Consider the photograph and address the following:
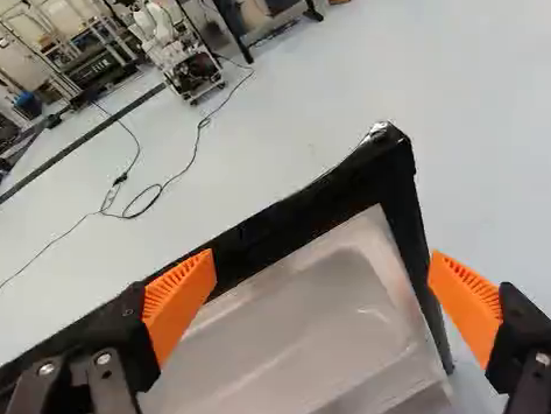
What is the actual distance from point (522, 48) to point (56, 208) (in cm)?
369.0

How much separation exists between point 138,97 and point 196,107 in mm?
1716

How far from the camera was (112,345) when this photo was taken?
119mm

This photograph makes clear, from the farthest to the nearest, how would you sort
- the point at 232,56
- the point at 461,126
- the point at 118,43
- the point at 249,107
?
the point at 118,43
the point at 232,56
the point at 249,107
the point at 461,126

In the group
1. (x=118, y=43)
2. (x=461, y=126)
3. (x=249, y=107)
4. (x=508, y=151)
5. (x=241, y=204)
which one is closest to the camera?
(x=508, y=151)

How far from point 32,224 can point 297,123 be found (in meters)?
2.595

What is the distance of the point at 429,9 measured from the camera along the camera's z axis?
1.946 meters

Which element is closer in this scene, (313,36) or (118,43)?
(313,36)

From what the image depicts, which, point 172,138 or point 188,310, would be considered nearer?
point 188,310

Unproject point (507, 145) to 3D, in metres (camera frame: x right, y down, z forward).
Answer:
(0.938, -0.250, 0.974)

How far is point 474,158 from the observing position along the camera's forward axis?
1.015 m

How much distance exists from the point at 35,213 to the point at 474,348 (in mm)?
3658

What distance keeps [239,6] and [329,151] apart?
8.620ft

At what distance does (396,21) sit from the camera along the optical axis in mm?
2072

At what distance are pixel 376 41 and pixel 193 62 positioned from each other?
66.03 inches

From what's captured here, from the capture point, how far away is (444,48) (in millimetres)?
1564

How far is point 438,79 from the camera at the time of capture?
1.412m

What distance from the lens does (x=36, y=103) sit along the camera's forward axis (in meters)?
5.876

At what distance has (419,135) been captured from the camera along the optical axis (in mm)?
1230

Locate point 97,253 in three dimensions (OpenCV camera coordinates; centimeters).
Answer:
(-109.3, 28.7, 195.5)

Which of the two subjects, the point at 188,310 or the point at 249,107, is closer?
the point at 188,310

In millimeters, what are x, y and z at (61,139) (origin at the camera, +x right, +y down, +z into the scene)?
(-2986, -967, 4410)

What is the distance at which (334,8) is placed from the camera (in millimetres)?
2899
